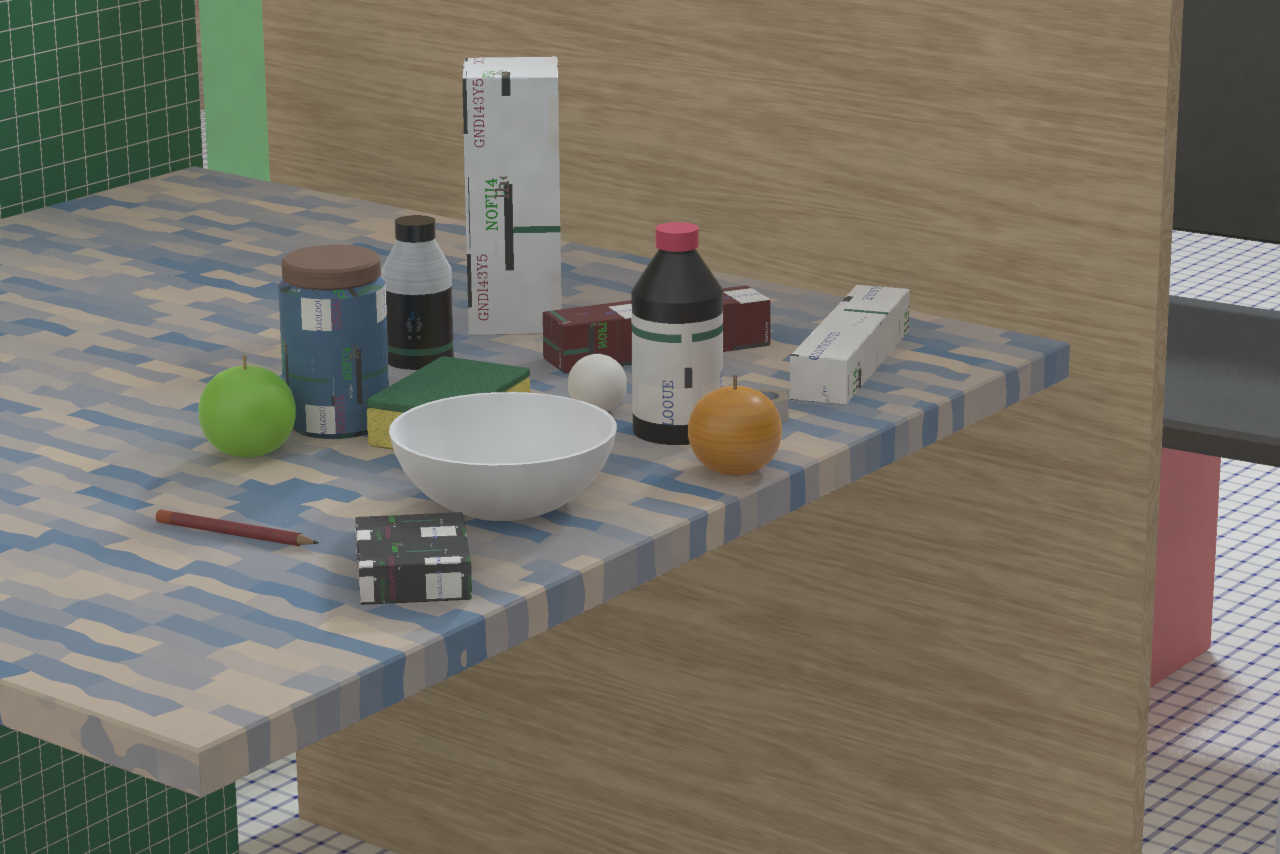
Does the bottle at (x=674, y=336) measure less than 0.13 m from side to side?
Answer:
Yes
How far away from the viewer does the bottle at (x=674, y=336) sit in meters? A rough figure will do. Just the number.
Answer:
2.2
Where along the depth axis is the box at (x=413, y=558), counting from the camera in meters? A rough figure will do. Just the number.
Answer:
1.9
